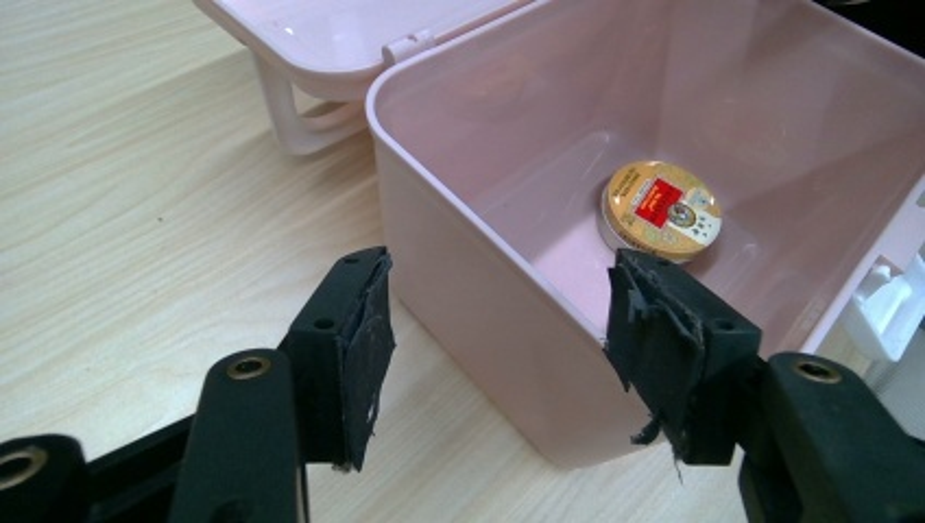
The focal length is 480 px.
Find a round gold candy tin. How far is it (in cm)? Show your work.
Pixel: (659, 219)
Opposite edges: (602, 196), (721, 223)
Span in pixels = √((721 − 602)² + (223 − 196)²) = 122 px
Actual span ≈ 7.2 cm
Depth = focal length × actual span / span in pixels = 480 × 7.2 / 122 = 28.3 cm
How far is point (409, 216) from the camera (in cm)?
18.0
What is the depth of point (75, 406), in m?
0.219
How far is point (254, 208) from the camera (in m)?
0.285
